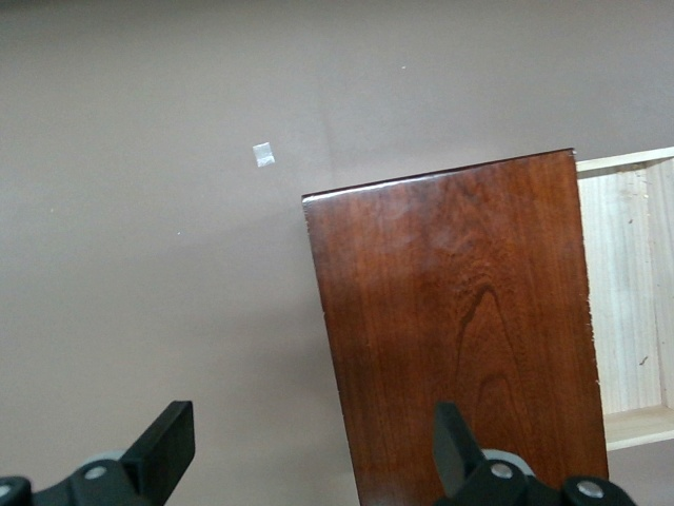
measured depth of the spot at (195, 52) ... 560 mm
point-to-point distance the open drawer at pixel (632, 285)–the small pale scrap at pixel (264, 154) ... 500 mm
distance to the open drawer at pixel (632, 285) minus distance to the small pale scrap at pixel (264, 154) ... -91 mm
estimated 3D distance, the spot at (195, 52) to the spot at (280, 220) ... 259 mm
